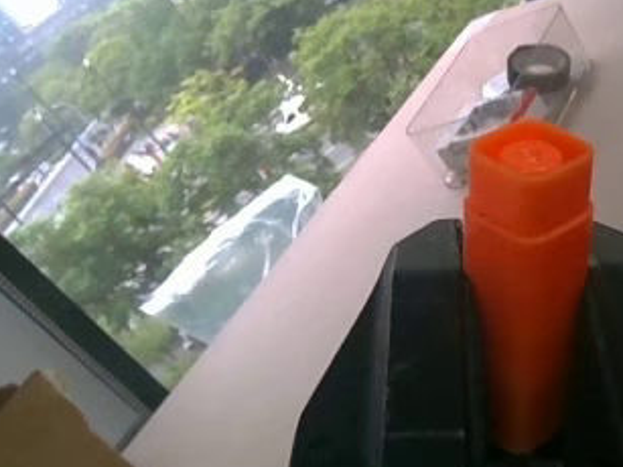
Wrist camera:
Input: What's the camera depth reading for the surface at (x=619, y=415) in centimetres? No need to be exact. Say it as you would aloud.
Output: six centimetres
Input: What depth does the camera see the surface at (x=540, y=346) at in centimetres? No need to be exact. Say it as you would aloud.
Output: seven centimetres
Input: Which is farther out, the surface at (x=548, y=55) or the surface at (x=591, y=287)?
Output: the surface at (x=548, y=55)
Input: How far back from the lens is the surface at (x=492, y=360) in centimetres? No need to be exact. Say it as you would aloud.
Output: seven centimetres
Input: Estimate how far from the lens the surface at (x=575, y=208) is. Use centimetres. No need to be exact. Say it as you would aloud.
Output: seven centimetres
